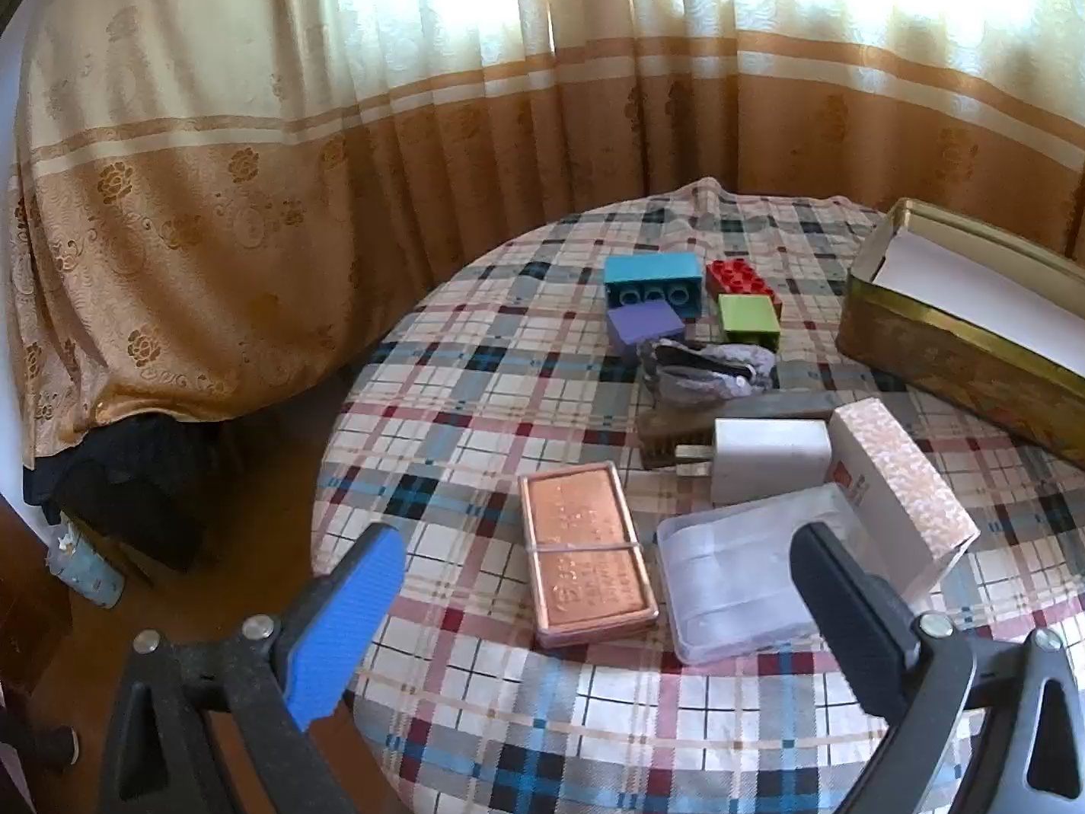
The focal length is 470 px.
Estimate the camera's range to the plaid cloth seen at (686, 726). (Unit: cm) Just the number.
12.2
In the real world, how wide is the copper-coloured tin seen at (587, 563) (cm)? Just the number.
4.2
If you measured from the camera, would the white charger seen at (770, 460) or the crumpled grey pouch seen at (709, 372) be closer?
white charger
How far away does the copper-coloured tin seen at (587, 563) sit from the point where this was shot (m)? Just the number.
0.163
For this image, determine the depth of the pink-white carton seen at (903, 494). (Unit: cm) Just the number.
13.8
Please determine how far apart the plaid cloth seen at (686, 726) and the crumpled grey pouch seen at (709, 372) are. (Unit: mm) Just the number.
150
